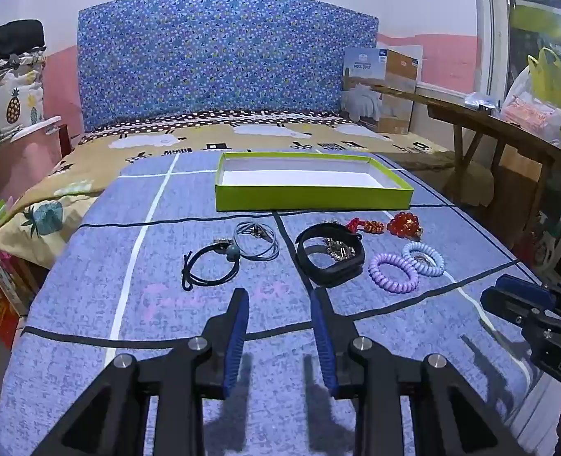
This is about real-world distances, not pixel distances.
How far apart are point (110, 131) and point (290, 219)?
1.24 metres

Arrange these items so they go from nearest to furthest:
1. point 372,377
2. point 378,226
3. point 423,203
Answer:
point 372,377 < point 378,226 < point 423,203

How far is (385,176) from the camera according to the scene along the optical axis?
16.12 inches

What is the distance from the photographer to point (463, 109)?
42.4 cm

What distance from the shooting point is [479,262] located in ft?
0.80

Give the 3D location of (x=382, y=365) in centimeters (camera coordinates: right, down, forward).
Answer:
(3.1, 4.2, 6.5)

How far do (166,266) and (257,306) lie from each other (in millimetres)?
95

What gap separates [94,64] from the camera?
922mm

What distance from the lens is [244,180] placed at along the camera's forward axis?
39.2 centimetres

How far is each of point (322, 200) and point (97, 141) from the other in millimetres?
1144

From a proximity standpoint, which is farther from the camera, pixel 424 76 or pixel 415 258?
pixel 424 76

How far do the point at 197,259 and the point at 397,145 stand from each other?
114.6 cm

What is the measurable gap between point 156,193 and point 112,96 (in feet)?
4.24

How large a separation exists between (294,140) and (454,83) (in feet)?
3.57

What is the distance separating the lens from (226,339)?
81 millimetres

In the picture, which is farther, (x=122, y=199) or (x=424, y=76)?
(x=424, y=76)

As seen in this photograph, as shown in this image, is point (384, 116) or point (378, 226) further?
point (384, 116)

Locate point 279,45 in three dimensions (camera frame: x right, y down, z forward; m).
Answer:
(-0.006, -1.104, 1.249)

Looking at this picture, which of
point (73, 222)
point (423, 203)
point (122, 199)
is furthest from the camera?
point (73, 222)

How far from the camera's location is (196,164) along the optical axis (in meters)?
0.45

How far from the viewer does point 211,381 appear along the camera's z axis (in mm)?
63

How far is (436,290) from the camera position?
20.5 cm

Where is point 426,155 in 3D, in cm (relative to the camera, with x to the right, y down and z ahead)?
(62.1, -31.0, 92.4)
